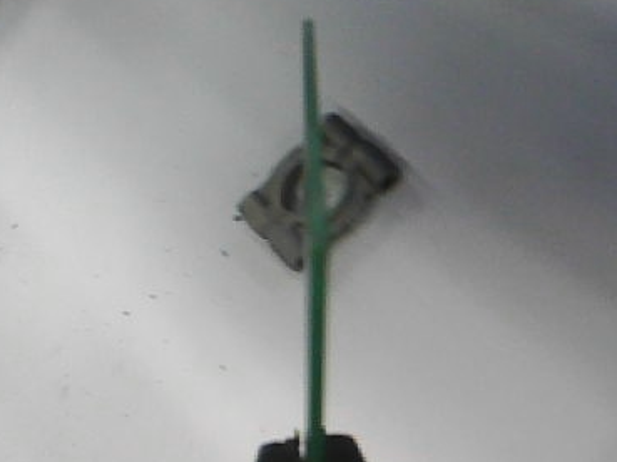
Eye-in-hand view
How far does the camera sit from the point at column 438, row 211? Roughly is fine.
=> Approximately 0.29 meters.
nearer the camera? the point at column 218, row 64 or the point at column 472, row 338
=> The point at column 472, row 338.
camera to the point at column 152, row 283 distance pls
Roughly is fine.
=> Approximately 0.34 meters.
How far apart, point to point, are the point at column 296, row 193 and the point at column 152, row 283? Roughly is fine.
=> Approximately 0.07 meters.
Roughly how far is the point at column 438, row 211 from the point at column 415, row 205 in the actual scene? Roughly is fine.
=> Approximately 0.01 meters.
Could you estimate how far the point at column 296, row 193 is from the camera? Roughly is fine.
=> Approximately 0.31 meters.
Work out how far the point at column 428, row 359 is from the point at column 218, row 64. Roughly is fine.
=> Approximately 0.16 meters.
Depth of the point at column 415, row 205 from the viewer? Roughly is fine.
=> Approximately 0.30 meters.
